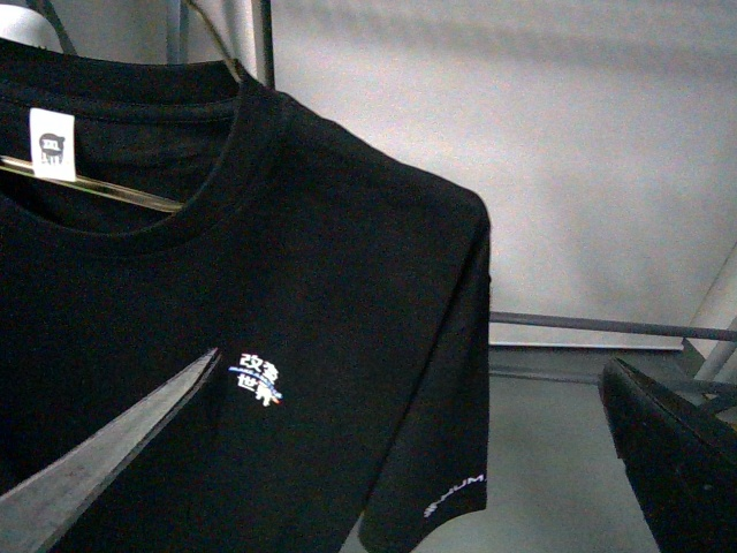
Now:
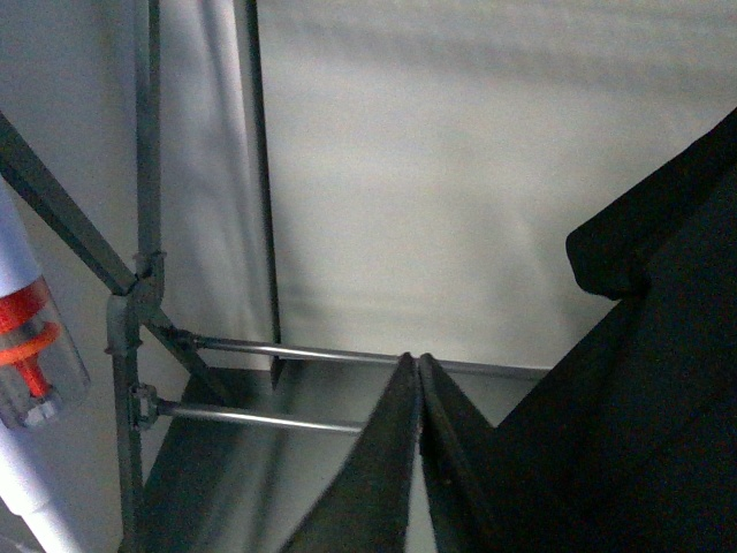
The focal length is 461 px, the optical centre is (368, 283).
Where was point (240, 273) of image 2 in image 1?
hidden
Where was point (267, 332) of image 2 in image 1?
hidden
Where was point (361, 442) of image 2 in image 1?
on the gripper
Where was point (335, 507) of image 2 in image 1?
on the gripper
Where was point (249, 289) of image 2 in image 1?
hidden
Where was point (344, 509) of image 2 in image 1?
on the gripper
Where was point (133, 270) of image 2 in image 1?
hidden
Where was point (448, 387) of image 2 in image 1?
on the gripper
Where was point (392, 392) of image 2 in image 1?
on the gripper
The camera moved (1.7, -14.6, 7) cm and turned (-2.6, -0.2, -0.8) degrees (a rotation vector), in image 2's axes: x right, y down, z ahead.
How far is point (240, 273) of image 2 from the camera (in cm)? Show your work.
Same point in image 1: hidden, so can't triangulate
Depth ≈ 126.8 cm
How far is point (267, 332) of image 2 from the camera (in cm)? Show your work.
Same point in image 1: hidden, so can't triangulate
Depth ≈ 142.5 cm
